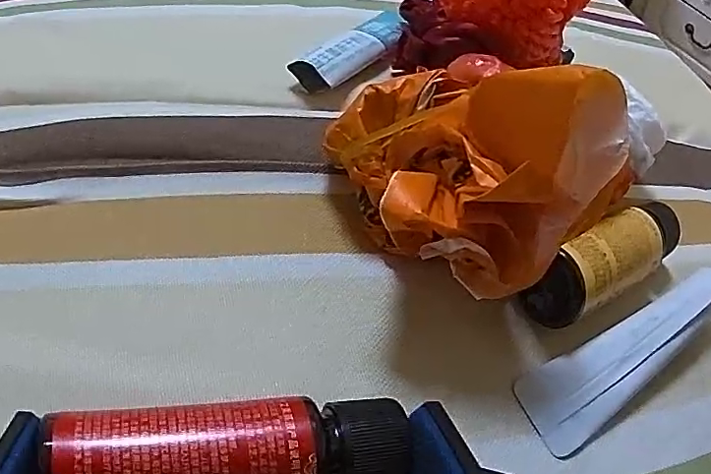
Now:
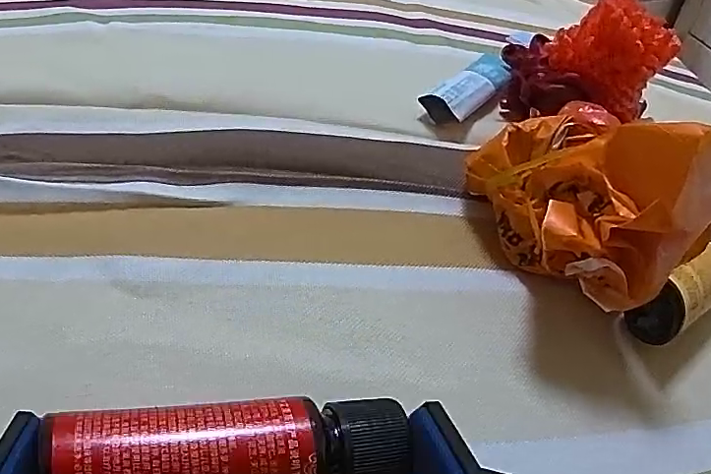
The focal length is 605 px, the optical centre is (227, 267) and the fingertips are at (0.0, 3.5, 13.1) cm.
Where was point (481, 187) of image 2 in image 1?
[338, 160]
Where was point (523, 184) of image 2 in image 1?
[383, 154]
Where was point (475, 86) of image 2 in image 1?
[358, 46]
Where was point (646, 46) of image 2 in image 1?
out of view
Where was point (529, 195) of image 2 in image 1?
[390, 165]
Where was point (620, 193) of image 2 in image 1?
[482, 158]
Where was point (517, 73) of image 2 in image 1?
[410, 28]
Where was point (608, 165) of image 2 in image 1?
[472, 125]
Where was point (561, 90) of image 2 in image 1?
[455, 44]
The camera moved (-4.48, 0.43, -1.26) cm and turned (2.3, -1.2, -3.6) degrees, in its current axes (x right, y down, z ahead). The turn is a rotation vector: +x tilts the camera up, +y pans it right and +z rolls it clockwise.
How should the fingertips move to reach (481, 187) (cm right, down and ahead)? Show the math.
Same point in image 1: (338, 160)
Lens distortion: too large to triangulate
Estimated depth ≈ 18.4 cm
Right of the camera ≈ 8.3 cm
Down from the camera ≈ -2.6 cm
From the fingertips = (right, down, depth) - fingertips = (8.3, -2.6, 18.4) - (0.0, 3.5, 13.1) = (8.3, -6.1, 5.3) cm
Between the fingers? no
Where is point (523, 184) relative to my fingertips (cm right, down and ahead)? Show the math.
Same point in image 1: (383, 154)
Lens distortion: too large to triangulate
Estimated depth ≈ 17.0 cm
Right of the camera ≈ 9.2 cm
Down from the camera ≈ -2.6 cm
From the fingertips = (right, down, depth) - fingertips = (9.2, -2.6, 17.0) - (0.0, 3.5, 13.1) = (9.2, -6.1, 3.9) cm
Between the fingers? no
